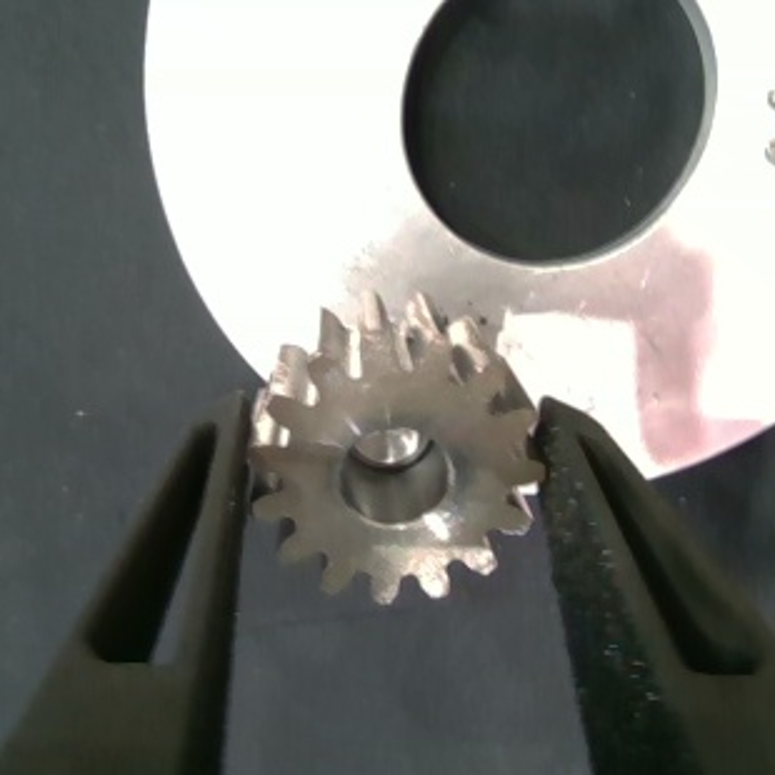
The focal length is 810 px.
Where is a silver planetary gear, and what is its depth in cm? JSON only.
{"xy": [391, 463], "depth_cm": 12.6}
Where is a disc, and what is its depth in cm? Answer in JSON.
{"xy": [691, 328], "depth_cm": 14.6}
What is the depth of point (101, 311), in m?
0.162
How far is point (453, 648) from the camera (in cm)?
18.4
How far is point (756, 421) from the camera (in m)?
0.151
